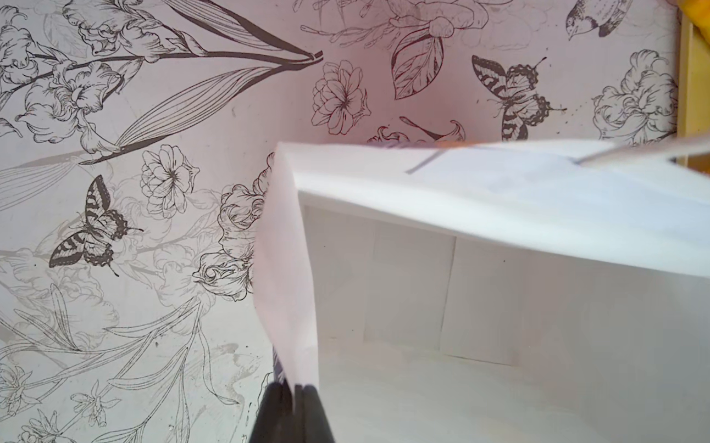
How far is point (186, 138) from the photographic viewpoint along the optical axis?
0.32 m

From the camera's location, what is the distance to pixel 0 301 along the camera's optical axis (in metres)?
0.30

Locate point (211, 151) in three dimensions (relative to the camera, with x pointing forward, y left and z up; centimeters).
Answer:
(32.7, 13.6, 6.1)

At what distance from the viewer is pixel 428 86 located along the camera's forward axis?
13.98 inches

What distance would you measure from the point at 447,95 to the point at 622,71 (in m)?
0.16

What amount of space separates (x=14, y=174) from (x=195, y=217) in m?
0.18

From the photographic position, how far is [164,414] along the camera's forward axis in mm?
327

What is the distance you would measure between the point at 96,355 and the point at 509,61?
46.1 centimetres

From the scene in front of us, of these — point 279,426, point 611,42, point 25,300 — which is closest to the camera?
point 279,426

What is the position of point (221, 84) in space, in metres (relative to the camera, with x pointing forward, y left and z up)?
(0.327, 0.127, 0.121)

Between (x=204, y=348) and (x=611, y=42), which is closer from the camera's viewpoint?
(x=204, y=348)

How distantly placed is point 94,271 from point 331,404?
0.24 m

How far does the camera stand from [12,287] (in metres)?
0.30

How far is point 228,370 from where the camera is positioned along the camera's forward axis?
0.33 meters

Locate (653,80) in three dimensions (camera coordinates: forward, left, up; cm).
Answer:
(38.4, -27.2, 12.5)

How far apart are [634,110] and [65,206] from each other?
537 millimetres

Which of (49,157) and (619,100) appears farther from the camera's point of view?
(619,100)

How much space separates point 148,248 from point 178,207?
0.04 metres

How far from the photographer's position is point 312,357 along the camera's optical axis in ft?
0.31

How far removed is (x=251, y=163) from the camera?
333mm

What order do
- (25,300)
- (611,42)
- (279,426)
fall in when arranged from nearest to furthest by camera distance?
(279,426) < (25,300) < (611,42)

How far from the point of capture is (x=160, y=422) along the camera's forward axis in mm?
326

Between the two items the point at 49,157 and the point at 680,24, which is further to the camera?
the point at 680,24
